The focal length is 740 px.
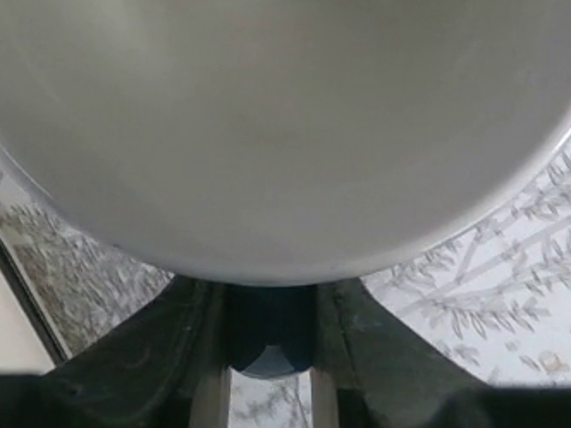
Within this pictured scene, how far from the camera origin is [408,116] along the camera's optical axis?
106mm

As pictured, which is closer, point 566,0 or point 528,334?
point 566,0

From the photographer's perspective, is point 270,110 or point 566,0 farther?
point 270,110

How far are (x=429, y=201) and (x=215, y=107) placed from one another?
1.46 inches

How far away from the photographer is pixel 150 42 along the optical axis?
0.380 ft

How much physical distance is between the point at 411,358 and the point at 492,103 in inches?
1.40

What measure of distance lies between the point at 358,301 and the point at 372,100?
3.0 centimetres

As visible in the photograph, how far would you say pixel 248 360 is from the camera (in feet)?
0.430

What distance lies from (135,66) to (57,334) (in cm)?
20.2

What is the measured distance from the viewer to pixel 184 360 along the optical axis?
0.085m

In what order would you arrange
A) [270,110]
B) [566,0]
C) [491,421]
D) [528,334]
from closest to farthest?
[491,421], [566,0], [270,110], [528,334]

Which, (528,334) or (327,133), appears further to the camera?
(528,334)

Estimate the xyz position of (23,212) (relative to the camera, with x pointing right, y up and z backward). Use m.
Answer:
(-0.097, 0.001, -0.274)

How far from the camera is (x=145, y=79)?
4.35 inches

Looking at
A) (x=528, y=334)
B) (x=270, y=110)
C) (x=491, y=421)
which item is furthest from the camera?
(x=528, y=334)

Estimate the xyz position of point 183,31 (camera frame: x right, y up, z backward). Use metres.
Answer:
(-0.017, 0.030, -0.121)

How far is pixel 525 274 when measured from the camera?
0.248 meters

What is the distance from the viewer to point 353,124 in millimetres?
109

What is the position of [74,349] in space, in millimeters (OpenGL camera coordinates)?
(-83, -53, -295)

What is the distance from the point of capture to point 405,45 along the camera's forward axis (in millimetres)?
113

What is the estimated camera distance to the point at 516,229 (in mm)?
242

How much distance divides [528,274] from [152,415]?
0.209m
